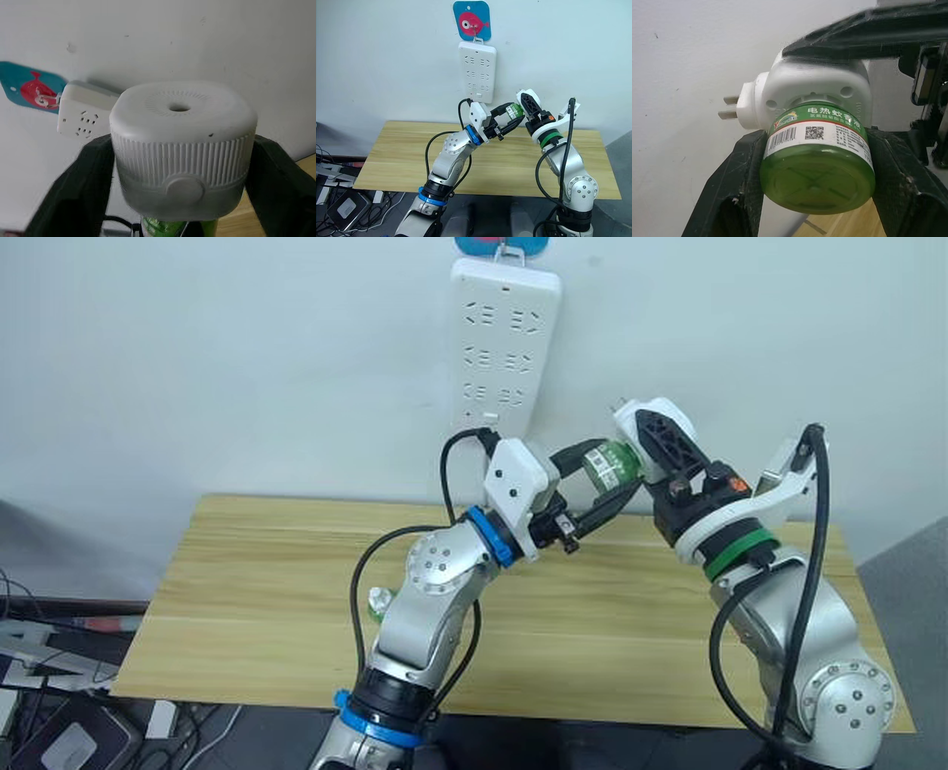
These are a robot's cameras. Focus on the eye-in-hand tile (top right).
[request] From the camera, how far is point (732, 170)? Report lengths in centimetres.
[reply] It's 6.8 centimetres away.
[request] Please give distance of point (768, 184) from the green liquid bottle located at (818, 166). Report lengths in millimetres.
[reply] My estimate is 20 millimetres.
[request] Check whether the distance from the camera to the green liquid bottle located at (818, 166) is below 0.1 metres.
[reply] Yes.
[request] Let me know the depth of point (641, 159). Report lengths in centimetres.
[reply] 20.1 centimetres from the camera.
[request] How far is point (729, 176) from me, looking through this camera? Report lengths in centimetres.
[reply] Estimated at 6.6 centimetres.
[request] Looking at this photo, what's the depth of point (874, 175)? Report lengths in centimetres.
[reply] 7.2 centimetres or so.
